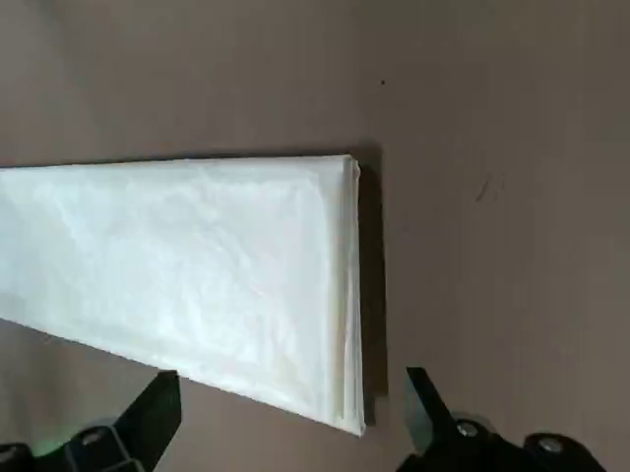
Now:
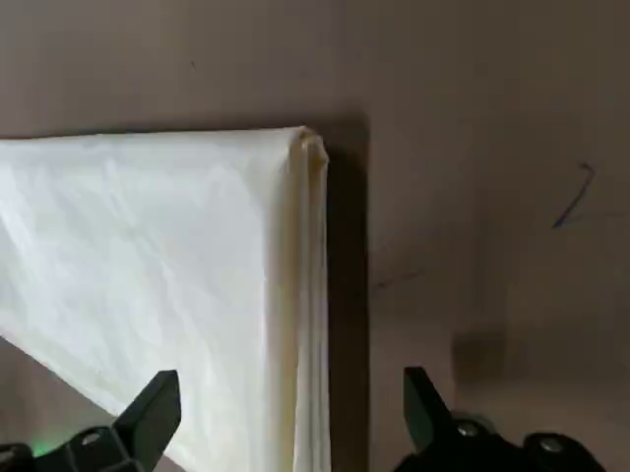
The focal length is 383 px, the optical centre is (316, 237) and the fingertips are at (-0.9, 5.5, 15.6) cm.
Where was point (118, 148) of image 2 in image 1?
[209, 167]
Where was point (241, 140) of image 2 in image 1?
[310, 162]
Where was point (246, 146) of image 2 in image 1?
[314, 166]
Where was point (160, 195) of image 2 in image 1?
[243, 196]
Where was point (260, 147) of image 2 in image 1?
[324, 168]
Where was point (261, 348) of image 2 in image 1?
[323, 297]
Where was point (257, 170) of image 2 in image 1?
[322, 182]
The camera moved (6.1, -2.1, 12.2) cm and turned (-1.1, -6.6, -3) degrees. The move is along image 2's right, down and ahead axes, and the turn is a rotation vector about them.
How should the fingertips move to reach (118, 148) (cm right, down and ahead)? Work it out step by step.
Same point in image 1: (209, 167)
Lens distortion: small
With the camera's turn undone = (209, 167) rotated by (1.1, 6.6, 3) degrees = (259, 157)
Shift in x = 259 - 118 = 141 px
Pixels from centre = 259 - 316 = -57 px
Depth = (focal length · move right - pixels from centre · move ahead) / shift = (383 · 6.1 - (-57) · 12.2) / 141 = (2336.3 - (-695.4)) / 141 = 3031.7 / 141 = 21.5 cm
Right of the camera ≈ -11.2 cm
Down from the camera ≈ -5.1 cm
Offset = (right, down, depth) - fingertips = (-11.2, -5.1, 21.5) - (-0.9, 5.5, 15.6) = (-10.3, -10.6, 5.9) cm
If I closed now, would that point be between the fingertips? no
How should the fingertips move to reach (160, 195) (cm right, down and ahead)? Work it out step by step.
Same point in image 1: (243, 196)
Lens distortion: small
With the camera's turn undone = (243, 196) rotated by (1.1, 6.6, 3) degrees = (290, 187)
Shift in x = 290 - 160 = 130 px
Pixels from centre = 290 - 316 = -26 px
Depth = (focal length · move right - pixels from centre · move ahead) / shift = (383 · 6.1 - (-26) · 12.2) / 130 = (2336.3 - (-317.2)) / 130 = 2653.5 / 130 = 20.4 cm
Right of the camera = (x - centre x) · depth / focal length = (160 - 316) · 20.4 / 383 = -8.3 cm
Down from the camera = (y - centre y) · depth / focal length = (195 - 237) · 20.4 / 383 = -2.2 cm
Offset = (right, down, depth) - fingertips = (-8.3, -2.2, 20.4) - (-0.9, 5.5, 15.6) = (-7.4, -7.7, 4.8) cm
If I closed now, would that point be between the fingertips? no
